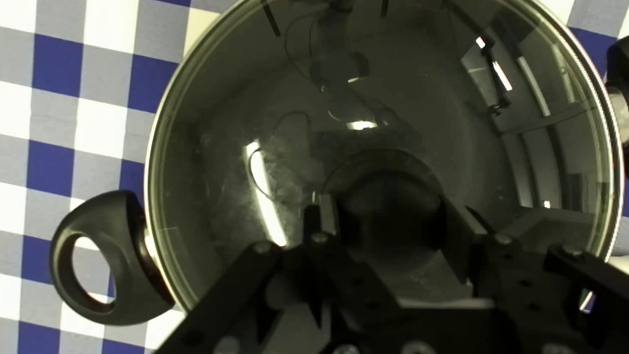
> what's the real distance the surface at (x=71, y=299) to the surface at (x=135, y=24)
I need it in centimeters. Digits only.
20.6
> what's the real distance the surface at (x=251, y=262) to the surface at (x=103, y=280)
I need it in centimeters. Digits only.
29.5
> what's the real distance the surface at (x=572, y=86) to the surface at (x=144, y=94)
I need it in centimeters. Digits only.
29.6
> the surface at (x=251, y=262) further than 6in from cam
no
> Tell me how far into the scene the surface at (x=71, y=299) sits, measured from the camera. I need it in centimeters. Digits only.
21.2
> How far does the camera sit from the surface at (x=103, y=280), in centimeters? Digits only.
34.0
